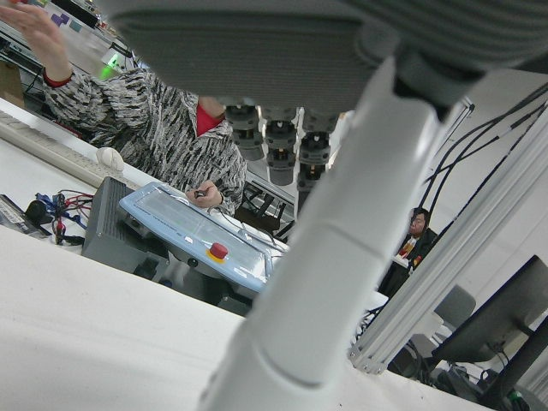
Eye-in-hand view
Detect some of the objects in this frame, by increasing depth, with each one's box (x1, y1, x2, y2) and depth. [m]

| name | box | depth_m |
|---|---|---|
| light blue control panel | [119, 182, 288, 298] | 0.643 |
| black computer monitor | [432, 256, 548, 408] | 1.033 |

